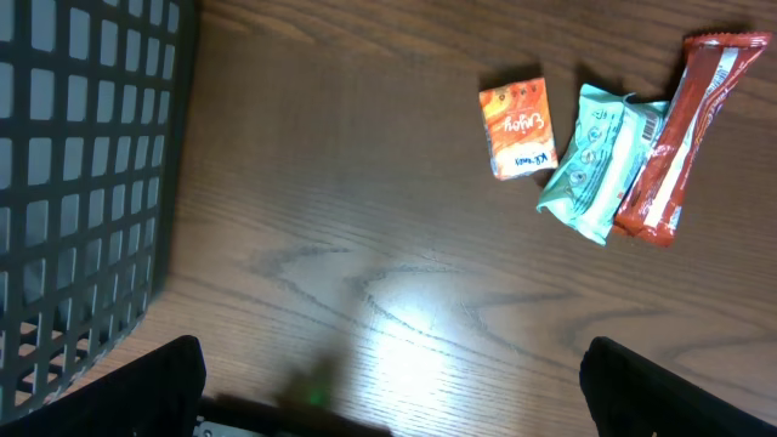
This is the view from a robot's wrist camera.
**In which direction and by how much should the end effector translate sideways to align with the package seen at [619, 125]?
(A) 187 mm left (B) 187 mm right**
B

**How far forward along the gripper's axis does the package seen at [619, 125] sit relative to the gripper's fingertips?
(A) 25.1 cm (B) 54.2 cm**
A

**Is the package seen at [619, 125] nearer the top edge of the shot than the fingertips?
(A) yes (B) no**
A

